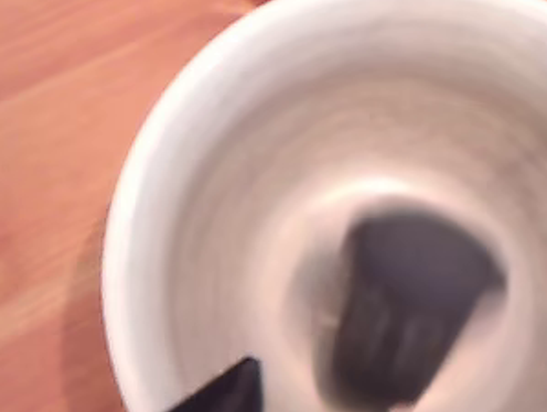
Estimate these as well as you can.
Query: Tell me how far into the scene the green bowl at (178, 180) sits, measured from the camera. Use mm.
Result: That's 163 mm.
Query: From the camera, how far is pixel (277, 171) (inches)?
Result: It's about 8.0 in away.
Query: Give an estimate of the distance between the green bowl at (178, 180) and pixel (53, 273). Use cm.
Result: The distance is about 5.8 cm.
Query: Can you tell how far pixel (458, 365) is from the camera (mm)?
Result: 201 mm from the camera.
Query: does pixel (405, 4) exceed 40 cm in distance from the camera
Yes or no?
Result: No
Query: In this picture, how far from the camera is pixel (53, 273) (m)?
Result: Roughly 0.206 m.
